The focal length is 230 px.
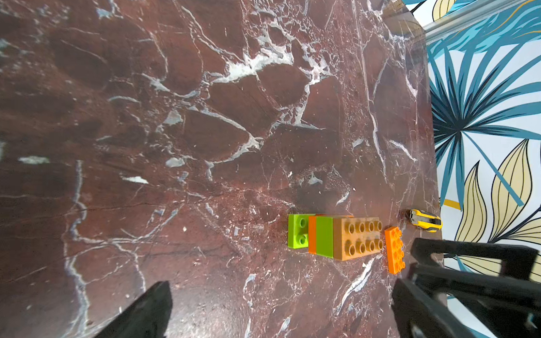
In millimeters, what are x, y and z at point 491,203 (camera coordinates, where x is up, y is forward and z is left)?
(-76, 515, -520)

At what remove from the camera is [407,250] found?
413mm

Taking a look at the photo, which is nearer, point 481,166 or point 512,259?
point 512,259

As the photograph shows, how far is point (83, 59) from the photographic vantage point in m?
0.15

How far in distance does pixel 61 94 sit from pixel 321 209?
0.25m

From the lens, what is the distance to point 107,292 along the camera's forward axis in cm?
14.8

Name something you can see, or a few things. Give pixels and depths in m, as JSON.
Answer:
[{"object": "yellow utility knife", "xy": [426, 219], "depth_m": 0.444}]

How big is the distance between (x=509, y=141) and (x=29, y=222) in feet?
2.52

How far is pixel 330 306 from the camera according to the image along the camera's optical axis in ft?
0.90

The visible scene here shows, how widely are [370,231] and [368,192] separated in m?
0.15

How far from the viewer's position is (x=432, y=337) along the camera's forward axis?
71mm

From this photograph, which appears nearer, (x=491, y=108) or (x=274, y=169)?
(x=274, y=169)

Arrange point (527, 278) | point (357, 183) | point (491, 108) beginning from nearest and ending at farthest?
point (527, 278) < point (357, 183) < point (491, 108)

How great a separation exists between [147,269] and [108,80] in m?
0.12

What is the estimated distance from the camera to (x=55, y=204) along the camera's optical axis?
0.14 meters

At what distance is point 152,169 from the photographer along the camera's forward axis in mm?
167

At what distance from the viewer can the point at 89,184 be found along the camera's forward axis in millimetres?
146

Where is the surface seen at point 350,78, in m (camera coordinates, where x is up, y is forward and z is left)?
(0.129, 0.339, -0.122)
